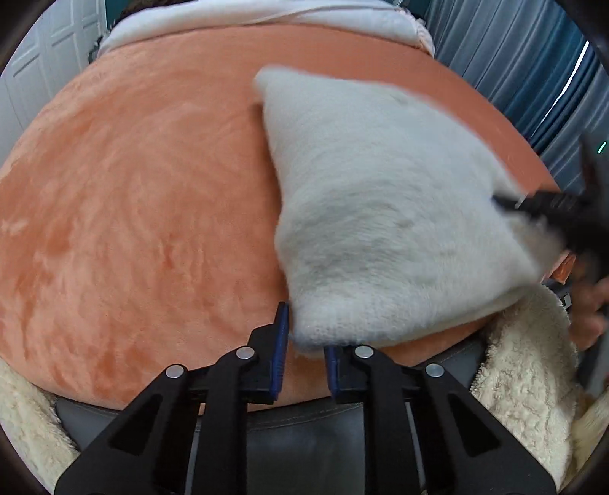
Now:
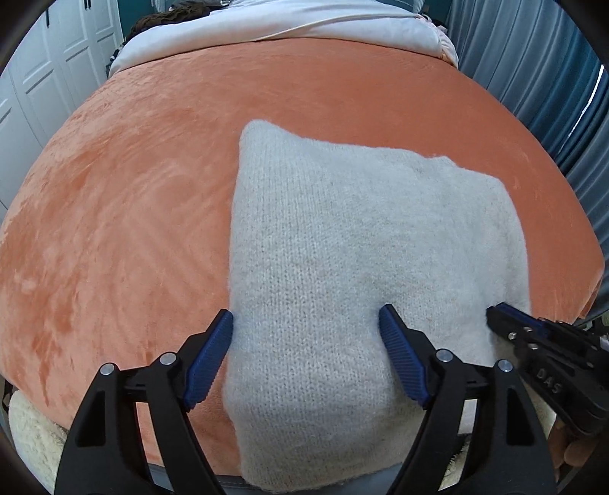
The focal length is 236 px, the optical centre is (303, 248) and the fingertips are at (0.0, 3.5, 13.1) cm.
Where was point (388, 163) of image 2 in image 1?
[392, 96]
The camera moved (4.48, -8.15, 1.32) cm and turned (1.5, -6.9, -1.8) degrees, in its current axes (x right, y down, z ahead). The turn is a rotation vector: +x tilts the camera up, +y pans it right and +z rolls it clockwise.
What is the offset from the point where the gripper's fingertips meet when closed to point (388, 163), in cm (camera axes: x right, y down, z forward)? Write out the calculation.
In image 1: (392, 96)
Lens distortion: too large to triangulate
Depth by eye ≈ 17.9 cm
Right of the camera ≈ 7.1 cm
Down from the camera ≈ -7.0 cm
From the fingertips = (right, down, depth) − fingertips = (7.1, -7.0, 17.9) − (0.0, 3.5, 13.1) = (7.1, -10.5, 4.8) cm
Between the fingers? no
